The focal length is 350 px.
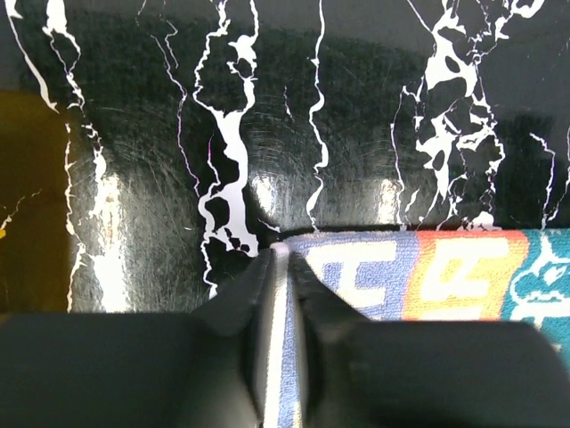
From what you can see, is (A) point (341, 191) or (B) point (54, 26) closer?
(B) point (54, 26)

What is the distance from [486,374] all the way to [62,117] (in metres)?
0.146

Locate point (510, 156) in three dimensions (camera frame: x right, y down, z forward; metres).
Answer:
(0.114, -0.031, 0.175)

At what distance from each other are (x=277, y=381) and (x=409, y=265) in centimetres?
8.4

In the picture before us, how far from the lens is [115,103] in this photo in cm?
12.8

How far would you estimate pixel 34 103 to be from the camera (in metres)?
0.122

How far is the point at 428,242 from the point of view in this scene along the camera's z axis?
0.167 m

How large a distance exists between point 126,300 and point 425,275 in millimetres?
139

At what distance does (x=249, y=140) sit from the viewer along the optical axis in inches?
5.61

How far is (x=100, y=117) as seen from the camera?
12.8 centimetres

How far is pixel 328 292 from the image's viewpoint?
0.323ft

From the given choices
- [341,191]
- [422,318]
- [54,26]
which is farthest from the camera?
[422,318]

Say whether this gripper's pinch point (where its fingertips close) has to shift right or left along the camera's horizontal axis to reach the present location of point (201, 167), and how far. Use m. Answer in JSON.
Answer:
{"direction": "left", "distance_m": 0.032}

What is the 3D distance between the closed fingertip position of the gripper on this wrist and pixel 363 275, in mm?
41

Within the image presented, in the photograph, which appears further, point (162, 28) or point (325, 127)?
point (325, 127)

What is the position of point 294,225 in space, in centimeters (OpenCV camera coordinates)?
(0.4, 0.4, 15.6)

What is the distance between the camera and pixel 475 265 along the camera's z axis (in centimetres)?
17.4

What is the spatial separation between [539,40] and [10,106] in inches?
8.87

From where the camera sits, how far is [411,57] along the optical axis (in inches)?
5.91

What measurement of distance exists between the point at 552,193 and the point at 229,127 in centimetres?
17.7

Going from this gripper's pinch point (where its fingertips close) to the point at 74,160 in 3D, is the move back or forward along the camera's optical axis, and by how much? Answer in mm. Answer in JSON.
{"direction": "back", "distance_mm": 20}

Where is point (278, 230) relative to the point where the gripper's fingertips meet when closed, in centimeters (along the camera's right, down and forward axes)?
(-0.2, -1.3, 0.6)

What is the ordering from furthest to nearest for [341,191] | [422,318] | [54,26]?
[422,318]
[341,191]
[54,26]

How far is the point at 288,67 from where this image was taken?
0.456 ft

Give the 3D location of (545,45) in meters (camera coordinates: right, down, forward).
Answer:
(0.124, -0.082, 0.165)

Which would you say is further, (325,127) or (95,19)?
(325,127)

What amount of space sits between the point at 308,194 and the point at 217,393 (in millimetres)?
105
